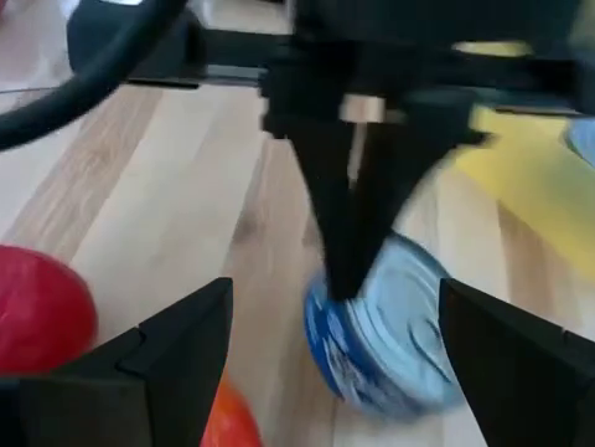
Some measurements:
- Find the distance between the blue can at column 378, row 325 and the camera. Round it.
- 7 inches
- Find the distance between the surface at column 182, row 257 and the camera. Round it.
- 10 inches
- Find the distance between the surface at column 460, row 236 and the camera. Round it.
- 11 inches
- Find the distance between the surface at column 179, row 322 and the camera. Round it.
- 3 inches
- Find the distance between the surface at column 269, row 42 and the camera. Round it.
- 5 inches
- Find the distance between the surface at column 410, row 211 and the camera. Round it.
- 11 inches
